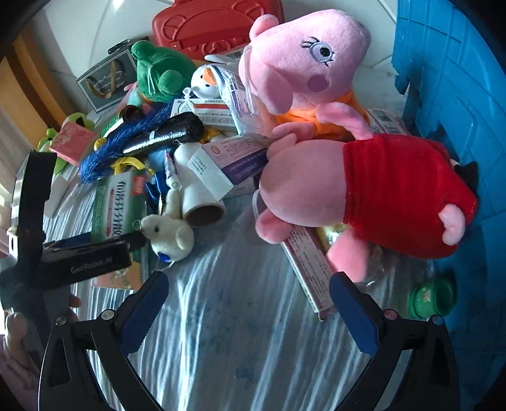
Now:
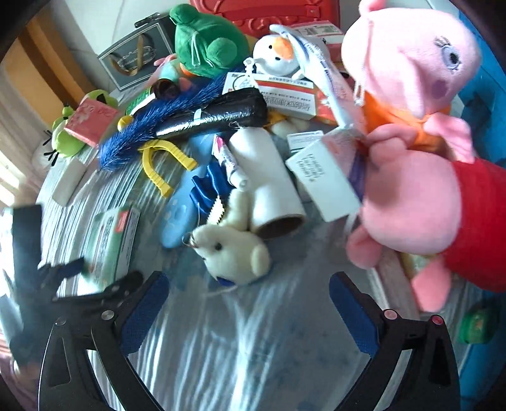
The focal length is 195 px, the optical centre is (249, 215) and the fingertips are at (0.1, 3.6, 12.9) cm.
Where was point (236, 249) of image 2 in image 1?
[168, 230]
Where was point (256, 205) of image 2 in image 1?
[184, 200]
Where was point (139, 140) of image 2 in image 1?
[111, 157]
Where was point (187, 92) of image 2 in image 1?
[148, 115]
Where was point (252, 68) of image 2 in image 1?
[189, 95]
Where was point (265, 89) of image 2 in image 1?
[202, 110]
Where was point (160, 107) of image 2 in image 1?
[126, 129]
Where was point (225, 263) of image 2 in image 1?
[161, 241]
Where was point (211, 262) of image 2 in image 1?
[153, 242]
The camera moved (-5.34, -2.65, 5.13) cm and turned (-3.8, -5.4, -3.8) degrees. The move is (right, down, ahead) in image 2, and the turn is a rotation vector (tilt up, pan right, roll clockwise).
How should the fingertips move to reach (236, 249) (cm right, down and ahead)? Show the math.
Match in image 1: (168, 230)
Lens distortion: too large to triangulate
Estimated depth ~ 13.6 cm
Right of the camera = (x - centre x) * depth / focal length = (236 - 249) * 13.6 / 195 = -0.9 cm
Down from the camera = (y - centre y) * depth / focal length = (249 - 215) * 13.6 / 195 = 2.4 cm
From the fingertips = (right, down, depth) - fingertips = (-0.9, 2.4, 13.6) - (0.1, 3.6, 12.9) = (-1.0, -1.2, 0.7) cm
Between the fingers? maybe
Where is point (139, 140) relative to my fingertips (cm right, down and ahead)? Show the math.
Match in image 1: (111, 157)
Lens distortion: too large to triangulate
Estimated depth ~ 23.1 cm
Right of the camera ~ -15.7 cm
Down from the camera ~ -10.7 cm
From the fingertips = (right, down, depth) - fingertips = (-15.7, -10.7, 23.1) - (0.1, 3.6, 12.9) = (-15.8, -14.3, 10.2) cm
Between the fingers? no
